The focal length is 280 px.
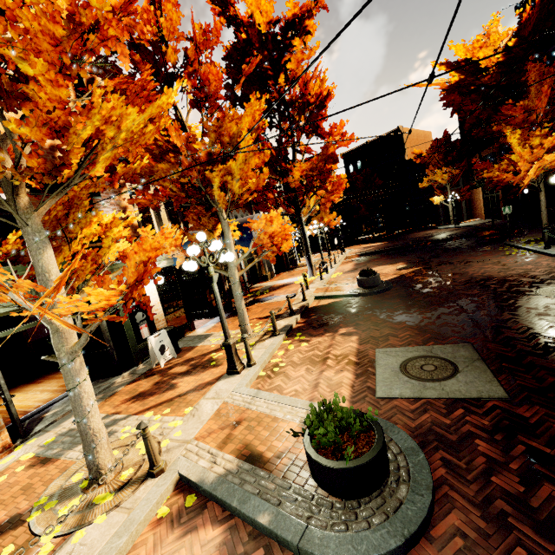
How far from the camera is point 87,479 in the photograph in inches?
180

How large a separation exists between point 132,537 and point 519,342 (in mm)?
7649

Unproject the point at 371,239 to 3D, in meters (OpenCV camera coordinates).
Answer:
(13.33, -5.34, 39.31)

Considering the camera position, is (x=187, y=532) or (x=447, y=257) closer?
(x=187, y=532)

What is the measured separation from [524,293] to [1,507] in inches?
513

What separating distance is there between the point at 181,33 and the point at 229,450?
10.4 metres

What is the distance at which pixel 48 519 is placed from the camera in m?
3.96

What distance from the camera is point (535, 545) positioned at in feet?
8.54

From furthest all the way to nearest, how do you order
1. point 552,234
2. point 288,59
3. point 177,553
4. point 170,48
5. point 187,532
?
point 288,59, point 552,234, point 170,48, point 187,532, point 177,553

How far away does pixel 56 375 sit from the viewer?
10.1 meters

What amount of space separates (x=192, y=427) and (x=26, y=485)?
9.45ft

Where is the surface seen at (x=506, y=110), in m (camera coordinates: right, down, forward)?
(10.19, -7.42, 12.33)

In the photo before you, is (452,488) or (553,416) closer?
(452,488)

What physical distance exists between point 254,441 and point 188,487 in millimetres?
1131

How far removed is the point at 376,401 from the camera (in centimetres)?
512

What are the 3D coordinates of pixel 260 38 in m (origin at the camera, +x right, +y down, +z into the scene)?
(-0.87, -12.22, 14.20)

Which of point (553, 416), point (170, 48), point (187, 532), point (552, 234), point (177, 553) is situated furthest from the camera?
point (552, 234)

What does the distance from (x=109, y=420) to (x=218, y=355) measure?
320 cm

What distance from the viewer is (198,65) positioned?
8133mm

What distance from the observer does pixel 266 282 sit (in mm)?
21297

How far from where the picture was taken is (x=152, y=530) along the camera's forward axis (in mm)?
3607

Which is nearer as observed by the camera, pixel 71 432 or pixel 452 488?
pixel 452 488

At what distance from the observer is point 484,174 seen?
13.9 m
